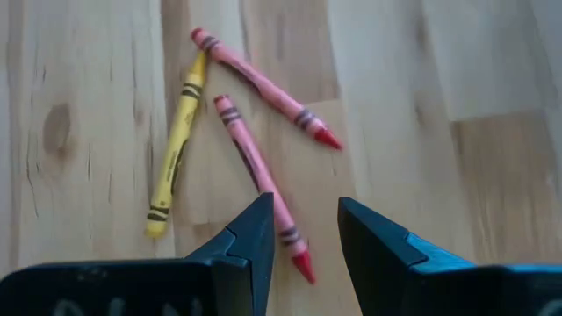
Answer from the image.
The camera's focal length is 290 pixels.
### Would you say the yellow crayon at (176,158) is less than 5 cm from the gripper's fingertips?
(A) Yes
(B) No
(B) No

